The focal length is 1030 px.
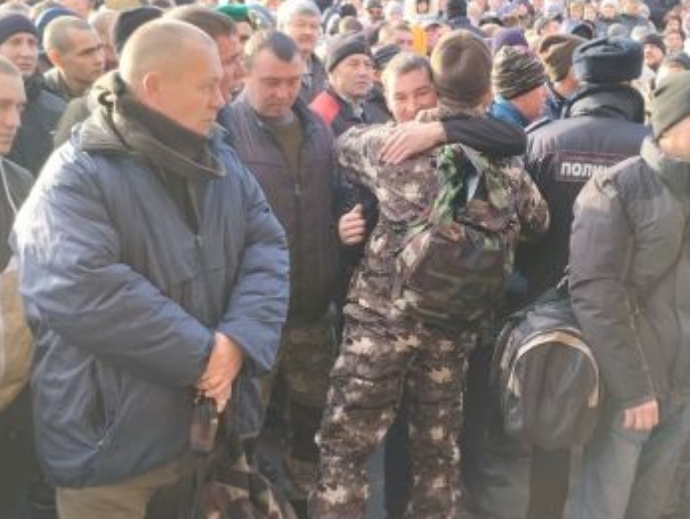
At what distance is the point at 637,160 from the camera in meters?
3.43

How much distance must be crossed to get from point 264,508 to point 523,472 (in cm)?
260

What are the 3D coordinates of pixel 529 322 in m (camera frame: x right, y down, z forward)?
(0.65, 0.22, 3.56)

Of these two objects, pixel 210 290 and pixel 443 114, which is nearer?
pixel 210 290

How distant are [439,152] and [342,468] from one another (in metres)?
1.20

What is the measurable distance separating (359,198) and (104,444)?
5.86 feet

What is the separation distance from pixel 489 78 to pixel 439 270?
77 cm

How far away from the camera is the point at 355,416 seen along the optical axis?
3.79 metres

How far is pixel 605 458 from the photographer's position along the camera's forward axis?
135 inches

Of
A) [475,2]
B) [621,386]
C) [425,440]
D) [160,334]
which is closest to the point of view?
[160,334]

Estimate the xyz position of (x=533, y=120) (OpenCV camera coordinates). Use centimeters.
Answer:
(94, -69, 502)

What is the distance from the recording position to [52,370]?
2.83 m

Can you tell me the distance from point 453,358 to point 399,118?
998 millimetres

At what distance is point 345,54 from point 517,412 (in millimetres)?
2306

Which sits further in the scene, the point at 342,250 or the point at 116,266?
the point at 342,250

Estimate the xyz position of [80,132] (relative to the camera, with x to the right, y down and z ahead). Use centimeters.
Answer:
(-70, -34, 280)

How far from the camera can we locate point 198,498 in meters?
2.86

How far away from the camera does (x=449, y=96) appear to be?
3781mm

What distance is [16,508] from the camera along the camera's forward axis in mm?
3793

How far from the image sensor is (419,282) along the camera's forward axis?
143 inches

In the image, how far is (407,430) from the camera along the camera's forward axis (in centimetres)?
412

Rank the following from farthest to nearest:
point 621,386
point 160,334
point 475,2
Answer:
point 475,2, point 621,386, point 160,334

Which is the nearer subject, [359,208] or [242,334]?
[242,334]
